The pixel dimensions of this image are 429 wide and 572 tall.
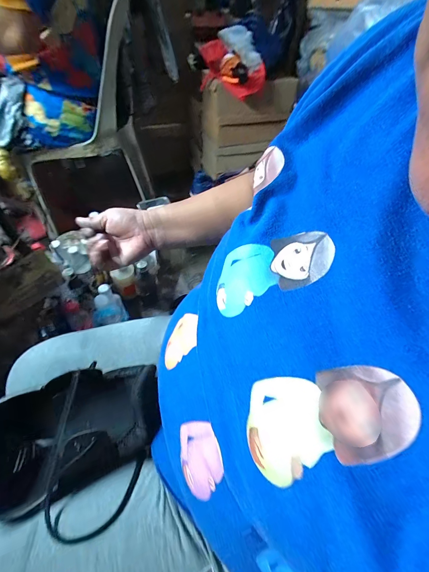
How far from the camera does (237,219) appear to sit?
231 mm

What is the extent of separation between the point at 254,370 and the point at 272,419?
2.8 centimetres

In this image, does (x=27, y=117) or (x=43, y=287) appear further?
(x=27, y=117)

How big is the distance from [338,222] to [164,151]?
57.08 inches

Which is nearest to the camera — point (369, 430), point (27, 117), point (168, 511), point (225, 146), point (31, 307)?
point (369, 430)

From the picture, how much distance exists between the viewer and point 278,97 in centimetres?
101.4

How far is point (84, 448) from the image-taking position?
296mm

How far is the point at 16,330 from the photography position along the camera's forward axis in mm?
549

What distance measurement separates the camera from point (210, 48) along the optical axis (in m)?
0.91

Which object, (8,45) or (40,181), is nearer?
(8,45)

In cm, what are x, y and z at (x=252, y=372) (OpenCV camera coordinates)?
(2.3, 5.3, 16.3)

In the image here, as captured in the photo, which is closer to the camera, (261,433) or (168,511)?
(261,433)

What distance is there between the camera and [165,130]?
131.3cm

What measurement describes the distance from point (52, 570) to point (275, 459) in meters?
0.28

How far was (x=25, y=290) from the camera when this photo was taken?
1.774 feet

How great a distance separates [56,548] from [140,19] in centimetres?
121.2

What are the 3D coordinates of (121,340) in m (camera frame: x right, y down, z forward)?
(-0.142, 0.083, 0.408)

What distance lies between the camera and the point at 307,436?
0.13 metres

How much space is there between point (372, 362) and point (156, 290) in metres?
0.88

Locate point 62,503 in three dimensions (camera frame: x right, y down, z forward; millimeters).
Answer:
(-165, 237, 289)

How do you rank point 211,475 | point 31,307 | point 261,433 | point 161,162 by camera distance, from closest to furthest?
point 261,433 → point 211,475 → point 31,307 → point 161,162

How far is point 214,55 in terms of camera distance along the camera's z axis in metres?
0.90

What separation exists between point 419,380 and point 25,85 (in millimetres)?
993
